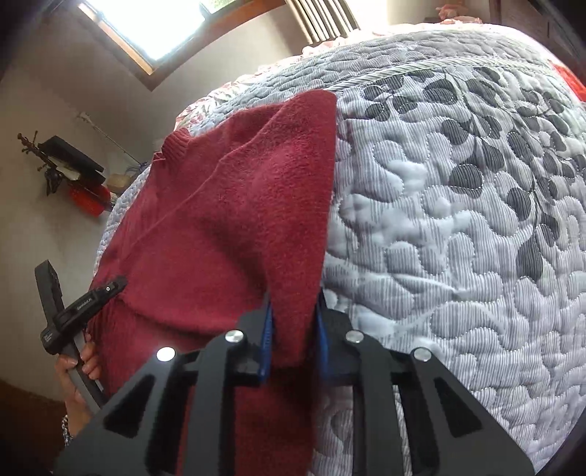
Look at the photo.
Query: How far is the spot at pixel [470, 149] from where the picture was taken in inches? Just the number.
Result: 3.9
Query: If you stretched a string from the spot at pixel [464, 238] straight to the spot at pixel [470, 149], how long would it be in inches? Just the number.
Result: 2.2
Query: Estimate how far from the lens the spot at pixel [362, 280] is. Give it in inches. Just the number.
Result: 4.7
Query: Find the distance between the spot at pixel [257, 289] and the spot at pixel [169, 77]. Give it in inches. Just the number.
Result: 82.2
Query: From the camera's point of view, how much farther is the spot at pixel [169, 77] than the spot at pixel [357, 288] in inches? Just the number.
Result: 46.2
